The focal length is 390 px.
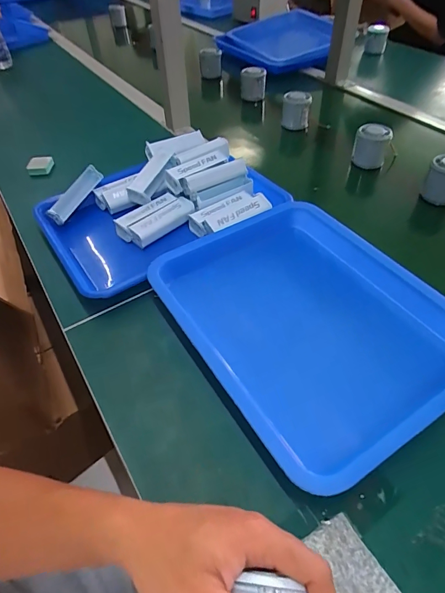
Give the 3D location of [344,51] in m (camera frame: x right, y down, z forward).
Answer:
(0.282, -0.568, 0.899)

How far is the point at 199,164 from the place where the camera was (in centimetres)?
59.0

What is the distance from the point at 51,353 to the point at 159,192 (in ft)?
1.49

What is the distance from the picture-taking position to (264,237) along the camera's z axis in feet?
1.74

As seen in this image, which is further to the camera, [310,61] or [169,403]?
[310,61]

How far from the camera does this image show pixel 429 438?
358 mm

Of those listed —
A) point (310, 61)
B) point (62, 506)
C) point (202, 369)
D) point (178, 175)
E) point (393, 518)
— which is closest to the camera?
point (62, 506)

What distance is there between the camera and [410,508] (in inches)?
12.71

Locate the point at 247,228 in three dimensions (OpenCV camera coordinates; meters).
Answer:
(0.035, -0.093, 0.534)

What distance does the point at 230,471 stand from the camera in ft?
1.15

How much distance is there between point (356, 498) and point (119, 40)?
156.3 cm

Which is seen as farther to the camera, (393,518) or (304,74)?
(304,74)

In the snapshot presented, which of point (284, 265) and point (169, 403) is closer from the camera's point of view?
point (169, 403)

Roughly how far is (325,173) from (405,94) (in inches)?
17.14

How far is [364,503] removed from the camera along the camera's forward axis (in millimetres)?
326

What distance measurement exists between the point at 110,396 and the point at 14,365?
297mm

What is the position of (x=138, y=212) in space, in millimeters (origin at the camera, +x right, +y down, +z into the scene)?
(-124, -124, 574)

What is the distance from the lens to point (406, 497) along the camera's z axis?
0.33m

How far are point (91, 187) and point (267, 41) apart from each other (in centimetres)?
88.4

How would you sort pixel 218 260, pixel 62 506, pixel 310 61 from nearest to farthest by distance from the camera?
1. pixel 62 506
2. pixel 218 260
3. pixel 310 61

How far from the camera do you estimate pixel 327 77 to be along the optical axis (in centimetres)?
95.4

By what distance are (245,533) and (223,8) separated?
5.835 feet

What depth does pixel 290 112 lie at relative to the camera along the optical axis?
789 millimetres
